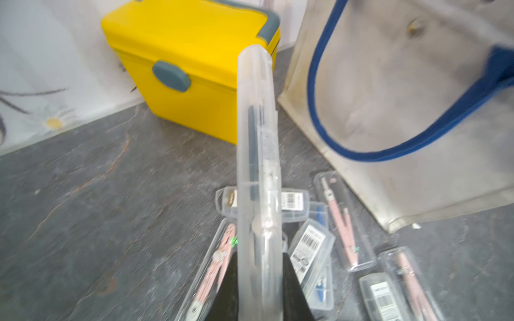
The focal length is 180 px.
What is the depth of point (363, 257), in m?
0.253
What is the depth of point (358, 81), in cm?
21.0
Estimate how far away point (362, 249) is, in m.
0.256
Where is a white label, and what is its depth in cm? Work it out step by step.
Position in the image: (309, 244)
Opposite edges: (295, 248), (313, 258)
Size in the image = sqrt((313 - 295)^2 + (258 - 248)^2) = 21 px
Actual size ≈ 2.3 cm
Depth = focal length * actual size / size in the image = 180 * 2.3 / 21 = 19.7 cm
